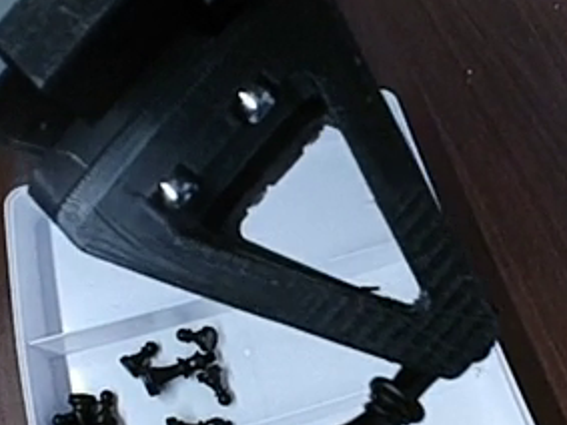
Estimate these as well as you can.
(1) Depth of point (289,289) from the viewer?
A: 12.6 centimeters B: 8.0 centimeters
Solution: A
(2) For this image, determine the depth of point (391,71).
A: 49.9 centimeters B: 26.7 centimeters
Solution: A
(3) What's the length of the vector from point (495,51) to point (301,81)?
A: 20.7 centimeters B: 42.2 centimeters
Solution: B
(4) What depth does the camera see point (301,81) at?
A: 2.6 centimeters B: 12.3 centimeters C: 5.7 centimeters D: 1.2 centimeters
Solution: B
